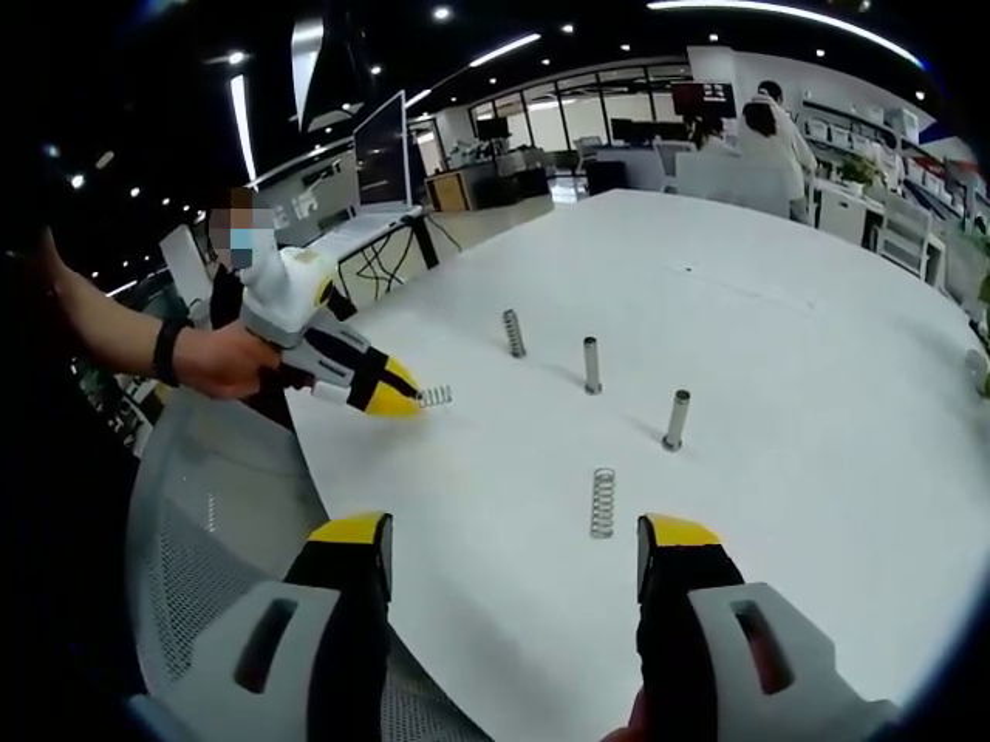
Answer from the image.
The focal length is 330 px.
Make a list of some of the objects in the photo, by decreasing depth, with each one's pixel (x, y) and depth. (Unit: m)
- white chair: [587, 147]; 4.412 m
- computer monitor: [492, 129]; 3.911 m
- computer monitor: [624, 130]; 3.875 m
- computer monitor: [662, 130]; 3.590 m
- white chair: [741, 181]; 0.773 m
- computer monitor: [381, 141]; 0.503 m
- metal pin: [511, 322]; 0.345 m
- metal pin: [593, 382]; 0.303 m
- metal pin: [672, 441]; 0.238 m

